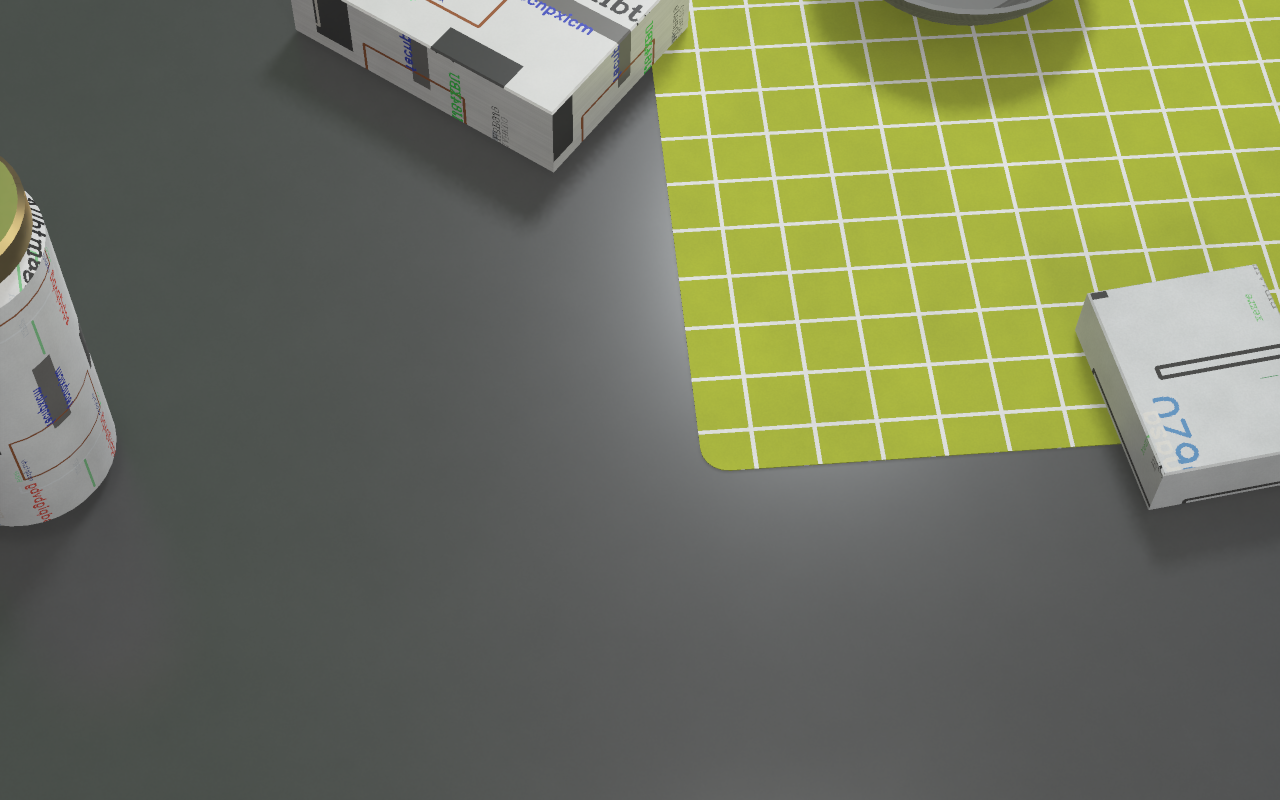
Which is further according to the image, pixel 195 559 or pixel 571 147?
pixel 571 147

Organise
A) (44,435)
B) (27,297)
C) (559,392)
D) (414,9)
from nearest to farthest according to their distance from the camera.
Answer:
(27,297), (44,435), (559,392), (414,9)

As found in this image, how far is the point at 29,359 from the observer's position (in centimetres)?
71.5

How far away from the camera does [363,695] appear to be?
75.8 cm

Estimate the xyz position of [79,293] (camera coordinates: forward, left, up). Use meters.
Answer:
(0.852, 0.225, 0.043)

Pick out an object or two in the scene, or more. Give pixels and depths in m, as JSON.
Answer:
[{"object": "box", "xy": [1190, 381], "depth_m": 0.807}]

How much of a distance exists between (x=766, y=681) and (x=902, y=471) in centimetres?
10.5

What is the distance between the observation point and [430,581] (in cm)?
78.4

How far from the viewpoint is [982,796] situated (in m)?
0.741

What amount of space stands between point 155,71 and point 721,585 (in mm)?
345

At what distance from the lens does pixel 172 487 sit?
0.803 meters

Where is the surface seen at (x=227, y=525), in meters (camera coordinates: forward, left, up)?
(0.795, 0.154, -0.047)

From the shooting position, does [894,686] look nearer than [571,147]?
Yes

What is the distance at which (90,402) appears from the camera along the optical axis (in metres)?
0.767

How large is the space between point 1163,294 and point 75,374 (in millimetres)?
412

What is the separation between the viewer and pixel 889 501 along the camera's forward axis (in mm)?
806

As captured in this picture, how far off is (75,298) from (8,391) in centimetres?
13.8

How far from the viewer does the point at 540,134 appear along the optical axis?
34.42 inches
